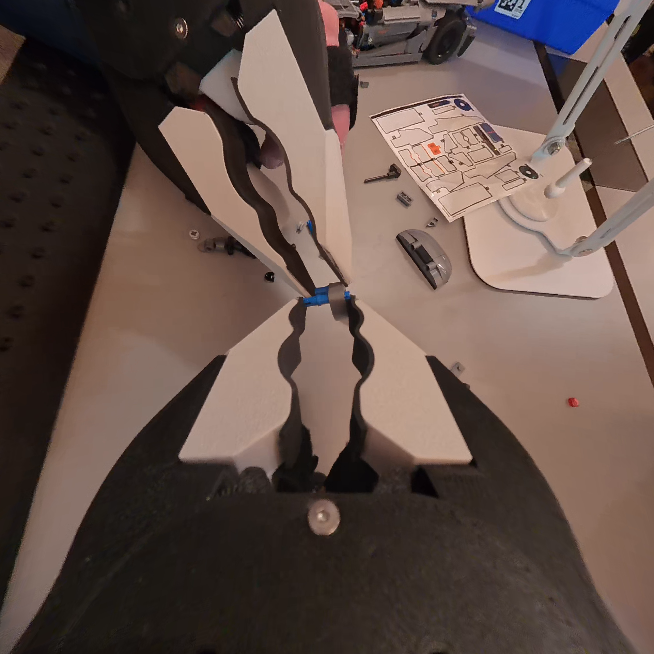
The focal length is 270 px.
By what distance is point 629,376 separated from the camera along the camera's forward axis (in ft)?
0.88

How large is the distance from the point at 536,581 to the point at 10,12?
42.9cm

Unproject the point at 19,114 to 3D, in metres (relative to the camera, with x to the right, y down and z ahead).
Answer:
(-0.243, -0.167, 0.217)

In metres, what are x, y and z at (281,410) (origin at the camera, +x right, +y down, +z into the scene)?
(-0.012, 0.023, 0.074)

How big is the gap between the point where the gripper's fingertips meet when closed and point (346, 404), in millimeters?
99

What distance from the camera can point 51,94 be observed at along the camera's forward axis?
228mm

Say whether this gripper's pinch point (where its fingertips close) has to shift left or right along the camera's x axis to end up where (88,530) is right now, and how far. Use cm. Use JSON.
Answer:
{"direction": "left", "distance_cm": 4.4}

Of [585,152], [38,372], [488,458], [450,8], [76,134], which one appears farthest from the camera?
[585,152]

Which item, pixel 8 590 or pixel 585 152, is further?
pixel 585 152

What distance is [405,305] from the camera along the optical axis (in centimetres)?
25.0

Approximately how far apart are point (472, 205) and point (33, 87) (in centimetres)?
40.4

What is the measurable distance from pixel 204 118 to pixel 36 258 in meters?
0.17

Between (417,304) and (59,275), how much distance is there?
0.28 metres

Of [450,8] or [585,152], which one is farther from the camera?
[585,152]

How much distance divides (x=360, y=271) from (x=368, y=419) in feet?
0.65

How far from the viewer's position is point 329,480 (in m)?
0.20

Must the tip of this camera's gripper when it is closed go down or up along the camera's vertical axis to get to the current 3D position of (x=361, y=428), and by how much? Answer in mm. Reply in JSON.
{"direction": "down", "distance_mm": 41}

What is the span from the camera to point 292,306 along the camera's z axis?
12.0cm

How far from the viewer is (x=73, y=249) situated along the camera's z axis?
0.652 feet

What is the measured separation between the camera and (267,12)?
98 mm

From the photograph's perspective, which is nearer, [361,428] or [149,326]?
[361,428]

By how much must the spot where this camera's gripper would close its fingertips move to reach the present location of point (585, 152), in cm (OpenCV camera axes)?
(34.5, -21.9, 21.4)

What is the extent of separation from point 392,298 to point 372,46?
0.32m

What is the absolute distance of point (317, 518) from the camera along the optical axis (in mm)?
51

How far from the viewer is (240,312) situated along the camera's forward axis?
0.22m

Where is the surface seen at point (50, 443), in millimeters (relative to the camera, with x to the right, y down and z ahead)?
(-176, 74, 175)

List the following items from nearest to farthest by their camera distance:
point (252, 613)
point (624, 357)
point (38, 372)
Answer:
point (252, 613) → point (38, 372) → point (624, 357)
